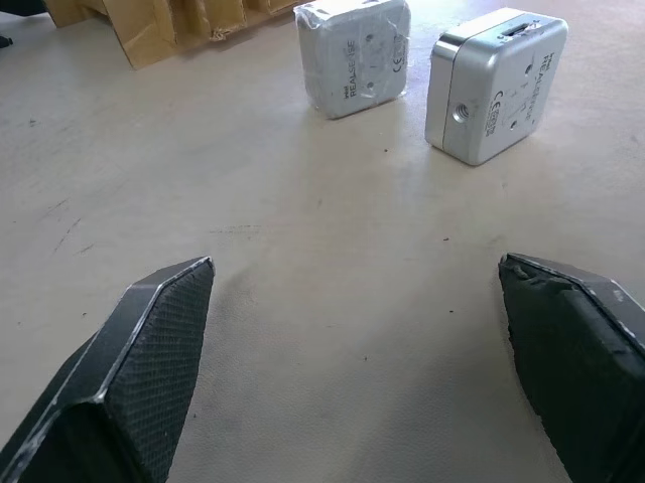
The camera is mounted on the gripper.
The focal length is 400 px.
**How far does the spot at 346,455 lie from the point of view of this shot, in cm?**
8.2cm

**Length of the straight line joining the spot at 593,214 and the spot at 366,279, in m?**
0.073m

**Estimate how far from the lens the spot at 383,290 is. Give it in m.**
0.111m

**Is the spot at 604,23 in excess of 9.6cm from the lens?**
yes

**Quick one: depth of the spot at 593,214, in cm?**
12.1cm

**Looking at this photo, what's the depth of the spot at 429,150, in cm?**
15.3cm

